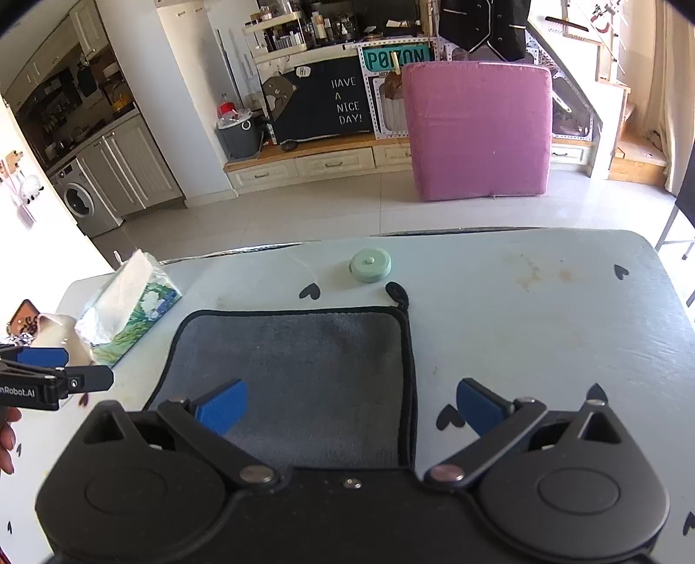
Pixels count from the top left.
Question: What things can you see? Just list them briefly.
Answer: Table, grey mat, round green object, tissues, pink chair back, washing machine, cabinets, another gripper.

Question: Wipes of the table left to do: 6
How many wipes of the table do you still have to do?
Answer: I have 6 wipes left to do.

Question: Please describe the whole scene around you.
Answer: A pale table with dark heart shapes on it holds a grey mat with a black edge, a round green object and a flowery pack of tissues. Another gripper held by a hand comes in from the left, and a pink chair back stands at the far side. Behind it are a tiled floor, wooden-topped drawers, a black message board and a kitchen area with a washing machine.

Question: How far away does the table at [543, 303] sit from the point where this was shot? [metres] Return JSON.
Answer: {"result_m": 0.33}

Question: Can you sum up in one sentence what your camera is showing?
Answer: My open gripper is over a pale table with a dark grey mat, a small round green object and a pack of tissues, in a home with a kitchen area behind.

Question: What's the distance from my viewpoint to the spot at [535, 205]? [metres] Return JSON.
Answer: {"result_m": 1.52}

